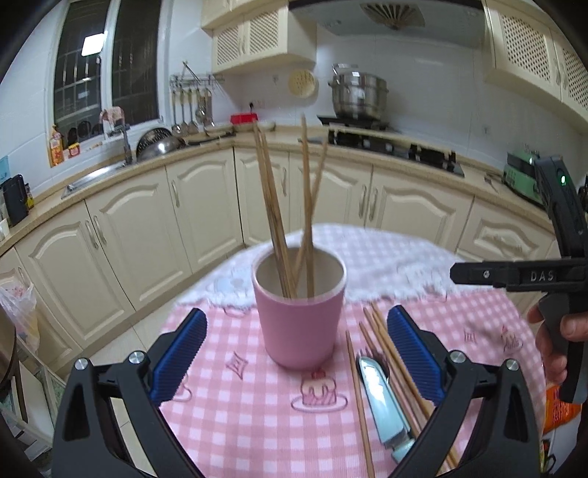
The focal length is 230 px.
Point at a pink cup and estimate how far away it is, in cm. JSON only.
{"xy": [298, 329], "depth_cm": 17.4}
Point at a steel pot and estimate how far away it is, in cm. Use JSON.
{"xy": [360, 95], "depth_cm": 84.0}
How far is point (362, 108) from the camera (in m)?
0.885
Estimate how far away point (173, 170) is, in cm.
93.4
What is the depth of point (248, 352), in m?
0.232
